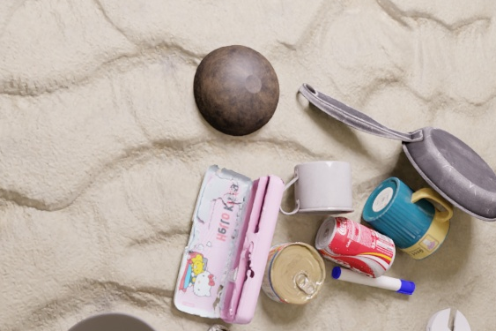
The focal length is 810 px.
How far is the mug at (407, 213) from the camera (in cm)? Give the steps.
Endpoints: (374, 189), (443, 242)
Real size: about 12.8 cm
Size in the image = sqrt((443 - 374)^2 + (242 - 189)^2) = 87 px
Distance = focal length * real size / size in the image = 810 * 12.8 / 87 = 119.2 cm
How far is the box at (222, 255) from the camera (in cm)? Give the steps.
Endpoints: (241, 174), (205, 318)
Real size: about 19.4 cm
Size in the image = sqrt((241 - 205)^2 + (318 - 174)^2) = 148 px
Distance = focal length * real size / size in the image = 810 * 19.4 / 148 = 106.2 cm
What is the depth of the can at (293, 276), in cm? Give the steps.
Endpoints: (264, 274), (325, 274)
Real size: about 8.6 cm
Size in the image = 325 - 264 = 61 px
Distance = focal length * real size / size in the image = 810 * 8.6 / 61 = 114.2 cm
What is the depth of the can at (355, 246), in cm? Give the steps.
Endpoints: (317, 231), (393, 262)
Real size: about 11.7 cm
Size in the image = sqrt((393 - 317)^2 + (262 - 231)^2) = 82 px
Distance = focal length * real size / size in the image = 810 * 11.7 / 82 = 115.6 cm
